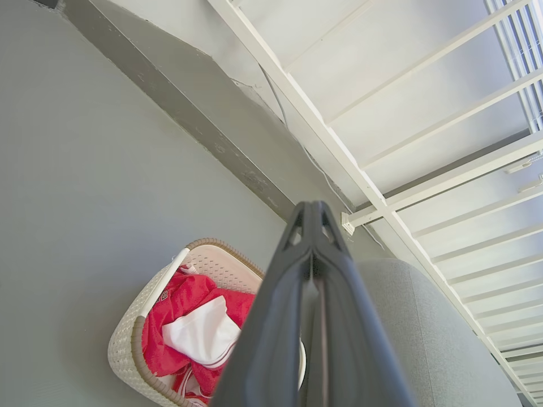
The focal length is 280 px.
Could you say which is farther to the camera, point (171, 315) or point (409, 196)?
point (409, 196)

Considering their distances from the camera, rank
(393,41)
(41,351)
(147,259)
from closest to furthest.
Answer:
(41,351) → (147,259) → (393,41)

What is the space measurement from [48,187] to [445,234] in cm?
126.3

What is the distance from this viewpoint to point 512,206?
937 mm

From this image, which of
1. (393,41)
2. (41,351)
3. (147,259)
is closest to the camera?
(41,351)

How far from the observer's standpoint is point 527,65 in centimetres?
64.3

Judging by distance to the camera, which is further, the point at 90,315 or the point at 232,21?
the point at 232,21

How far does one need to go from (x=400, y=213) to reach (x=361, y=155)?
0.369 meters

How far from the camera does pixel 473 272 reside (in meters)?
1.179

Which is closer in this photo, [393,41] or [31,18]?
[31,18]

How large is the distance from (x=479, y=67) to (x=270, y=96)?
70.3cm

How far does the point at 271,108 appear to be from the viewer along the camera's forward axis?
40.79 inches

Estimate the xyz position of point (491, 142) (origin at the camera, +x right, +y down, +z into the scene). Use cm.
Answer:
(82.3, -23.0, 93.9)

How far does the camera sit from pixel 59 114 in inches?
20.90

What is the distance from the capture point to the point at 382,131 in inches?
39.88

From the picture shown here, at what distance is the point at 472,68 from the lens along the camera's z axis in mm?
800

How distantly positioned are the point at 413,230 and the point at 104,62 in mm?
1286

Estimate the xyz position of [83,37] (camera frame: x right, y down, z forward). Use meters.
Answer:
(-0.423, -0.376, 0.636)

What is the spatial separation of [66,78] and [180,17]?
1.071 feet

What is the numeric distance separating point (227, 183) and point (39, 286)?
1.516ft

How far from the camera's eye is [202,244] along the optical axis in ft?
1.574

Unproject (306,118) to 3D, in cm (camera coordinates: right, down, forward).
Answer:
(10.3, -25.2, 81.1)

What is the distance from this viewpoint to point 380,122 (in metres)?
0.992
